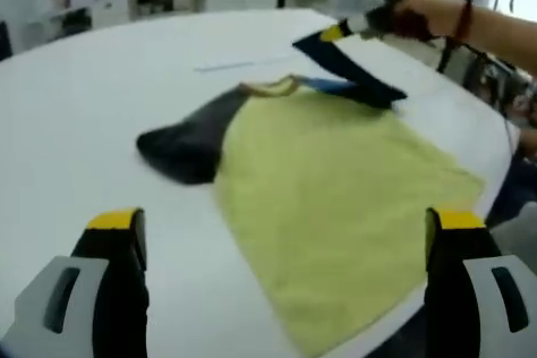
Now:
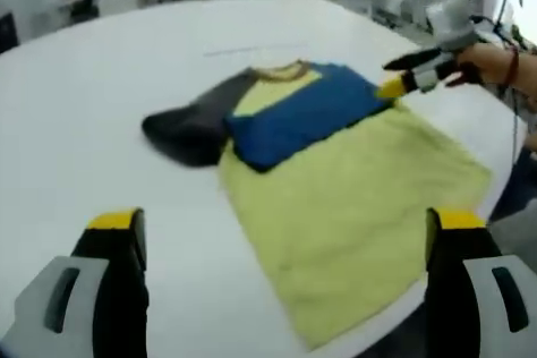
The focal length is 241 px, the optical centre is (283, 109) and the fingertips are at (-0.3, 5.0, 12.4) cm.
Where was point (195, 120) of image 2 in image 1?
[189, 137]
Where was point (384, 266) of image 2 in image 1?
[379, 277]
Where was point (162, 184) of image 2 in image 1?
[158, 201]
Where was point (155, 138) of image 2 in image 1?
[150, 156]
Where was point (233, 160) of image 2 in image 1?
[228, 177]
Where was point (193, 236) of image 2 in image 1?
[190, 252]
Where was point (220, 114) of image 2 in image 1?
[213, 131]
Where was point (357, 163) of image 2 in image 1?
[349, 176]
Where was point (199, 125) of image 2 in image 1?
[194, 141]
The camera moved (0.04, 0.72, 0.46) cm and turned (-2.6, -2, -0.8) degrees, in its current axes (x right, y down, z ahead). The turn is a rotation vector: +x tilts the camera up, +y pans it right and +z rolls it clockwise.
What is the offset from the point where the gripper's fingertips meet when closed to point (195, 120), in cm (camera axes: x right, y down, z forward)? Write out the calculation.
Same point in image 1: (189, 137)
Lens distortion: small
Corrected for the turn = (189, 137) rotated by (2.6, 2, 0.8) degrees = (199, 124)
Disparity in x = 199 - 195 = 4 px, too small to triangulate
Depth by eye ~ 28.6 cm
Right of the camera ~ -10.9 cm
Down from the camera ~ 1.4 cm
Offset = (right, down, depth) - fingertips = (-10.9, 1.4, 28.6) - (-0.3, 5.0, 12.4) = (-10.6, -3.6, 16.2) cm
Would closing now pinch that exact spot? no
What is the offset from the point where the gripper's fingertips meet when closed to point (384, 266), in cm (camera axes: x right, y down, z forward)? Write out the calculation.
Same point in image 1: (379, 277)
Lens distortion: too large to triangulate
Depth by eye ~ 18.5 cm
Right of the camera ~ 10.0 cm
Down from the camera ~ 15.5 cm
Offset = (right, down, depth) - fingertips = (10.0, 15.5, 18.5) - (-0.3, 5.0, 12.4) = (10.3, 10.5, 6.1) cm
Would closing now pinch that exact spot? no
